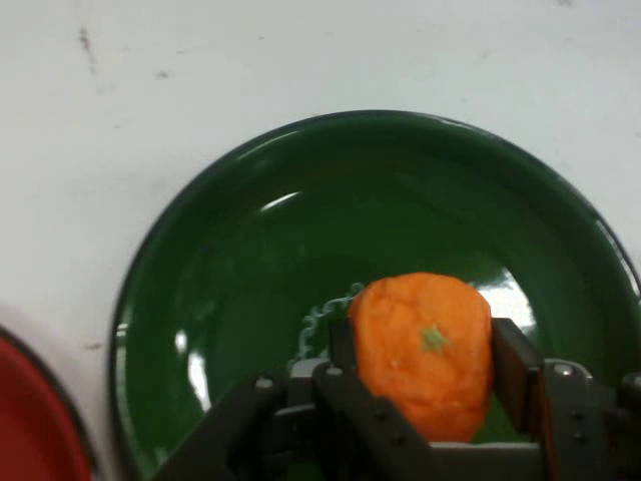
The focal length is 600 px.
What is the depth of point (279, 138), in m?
0.290
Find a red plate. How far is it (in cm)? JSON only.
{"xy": [43, 440], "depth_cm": 25.6}
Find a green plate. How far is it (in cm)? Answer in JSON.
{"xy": [331, 204], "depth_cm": 30.2}
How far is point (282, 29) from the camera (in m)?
0.362
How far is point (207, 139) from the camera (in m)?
0.333
